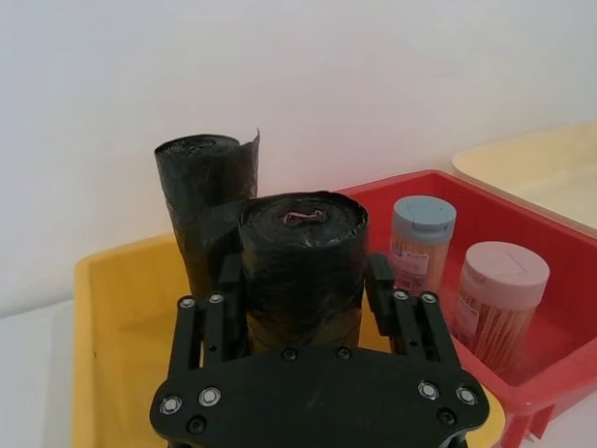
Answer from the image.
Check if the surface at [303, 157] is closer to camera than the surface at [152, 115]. Nope
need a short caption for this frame Gripper at a black roll above colored bins
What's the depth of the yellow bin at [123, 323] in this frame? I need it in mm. 309 millimetres
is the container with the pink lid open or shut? shut
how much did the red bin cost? can't tell from the photo
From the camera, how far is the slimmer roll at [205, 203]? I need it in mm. 201 millimetres
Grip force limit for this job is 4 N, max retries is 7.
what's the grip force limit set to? 4 N
